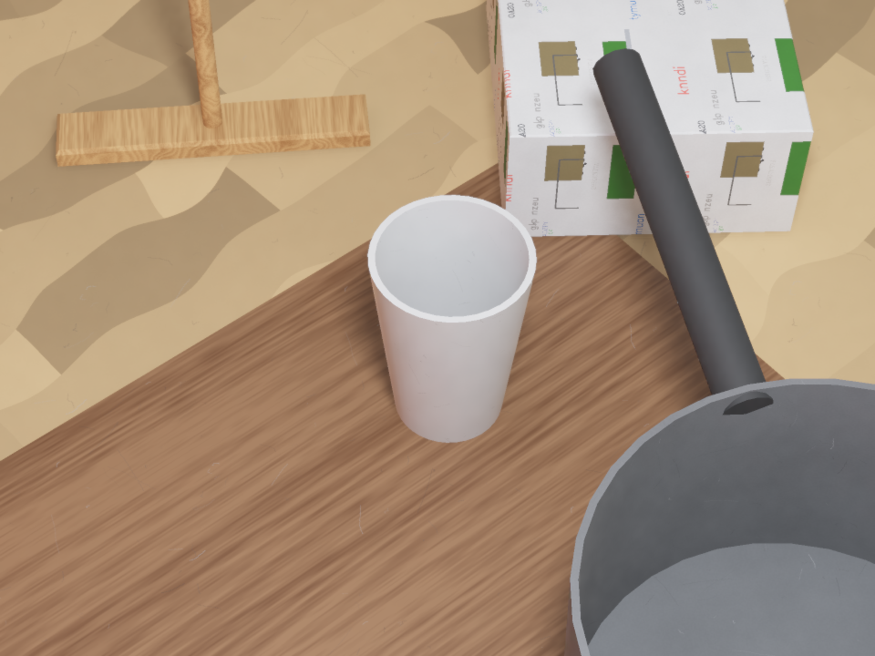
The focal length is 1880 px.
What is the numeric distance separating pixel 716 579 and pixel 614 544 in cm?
7.7

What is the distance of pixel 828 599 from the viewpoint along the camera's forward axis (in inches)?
31.53

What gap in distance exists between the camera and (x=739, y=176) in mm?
904

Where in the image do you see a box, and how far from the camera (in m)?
(701, 93), 0.897 m

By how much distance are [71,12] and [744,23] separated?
37.0cm

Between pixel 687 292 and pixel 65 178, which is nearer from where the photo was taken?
pixel 687 292

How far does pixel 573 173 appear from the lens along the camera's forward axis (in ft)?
2.949

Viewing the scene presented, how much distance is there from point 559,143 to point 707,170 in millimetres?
76

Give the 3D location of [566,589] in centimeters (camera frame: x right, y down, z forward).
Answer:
(5.5, 11.3, 80.7)

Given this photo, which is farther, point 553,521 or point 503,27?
point 503,27

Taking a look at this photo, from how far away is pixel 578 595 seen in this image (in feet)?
2.209

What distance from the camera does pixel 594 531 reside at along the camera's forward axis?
71.2cm

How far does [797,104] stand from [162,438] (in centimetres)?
33.8

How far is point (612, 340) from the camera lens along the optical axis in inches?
35.18

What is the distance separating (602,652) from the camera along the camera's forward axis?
30.86 inches

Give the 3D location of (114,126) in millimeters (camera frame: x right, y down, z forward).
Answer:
(-166, -104, 964)

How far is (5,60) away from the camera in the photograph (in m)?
1.011

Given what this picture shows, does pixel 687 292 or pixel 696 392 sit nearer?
pixel 687 292
